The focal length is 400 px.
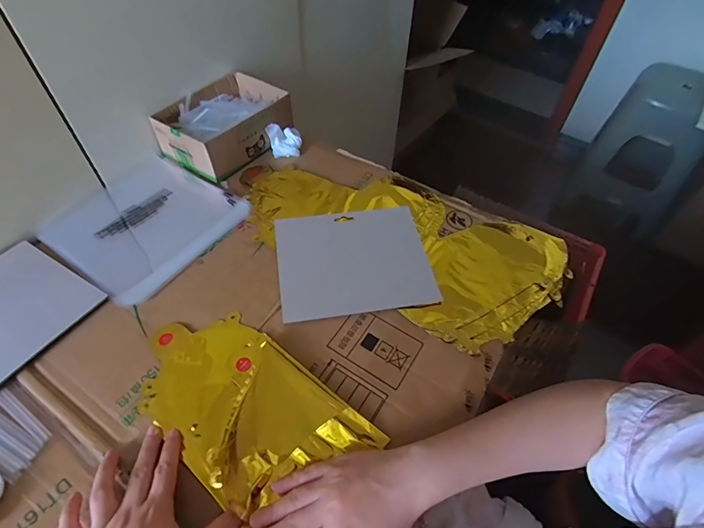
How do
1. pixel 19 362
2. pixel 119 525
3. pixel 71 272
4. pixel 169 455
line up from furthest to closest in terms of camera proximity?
pixel 71 272 > pixel 19 362 > pixel 169 455 > pixel 119 525

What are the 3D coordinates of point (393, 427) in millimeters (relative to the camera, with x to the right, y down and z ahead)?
(42, 164, 405)

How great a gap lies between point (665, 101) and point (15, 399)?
7.212 ft

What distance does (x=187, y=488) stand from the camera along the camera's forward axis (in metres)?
0.365

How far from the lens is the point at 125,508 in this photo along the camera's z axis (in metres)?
0.329

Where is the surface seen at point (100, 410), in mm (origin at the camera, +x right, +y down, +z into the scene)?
(-251, 146, 402)

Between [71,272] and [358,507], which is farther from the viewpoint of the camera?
[71,272]

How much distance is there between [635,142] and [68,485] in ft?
7.363

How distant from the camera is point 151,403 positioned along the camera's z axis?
40.4 centimetres

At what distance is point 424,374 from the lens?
0.441 meters

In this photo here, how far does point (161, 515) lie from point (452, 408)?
0.917ft

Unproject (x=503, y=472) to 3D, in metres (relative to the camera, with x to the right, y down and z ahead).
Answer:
(0.133, 0.182, 0.353)

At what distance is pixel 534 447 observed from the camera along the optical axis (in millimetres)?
359

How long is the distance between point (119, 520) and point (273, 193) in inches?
16.71

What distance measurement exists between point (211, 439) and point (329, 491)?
0.411ft

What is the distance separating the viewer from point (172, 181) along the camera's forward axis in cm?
66.7

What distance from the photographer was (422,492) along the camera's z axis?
0.337 m

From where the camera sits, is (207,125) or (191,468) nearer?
(191,468)

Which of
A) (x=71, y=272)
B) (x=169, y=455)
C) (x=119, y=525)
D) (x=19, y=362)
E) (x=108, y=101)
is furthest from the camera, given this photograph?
(x=108, y=101)

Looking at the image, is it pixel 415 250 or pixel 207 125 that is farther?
pixel 207 125

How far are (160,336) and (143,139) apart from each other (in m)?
0.350

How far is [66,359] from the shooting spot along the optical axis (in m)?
0.436

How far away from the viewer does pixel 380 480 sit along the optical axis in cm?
34.0
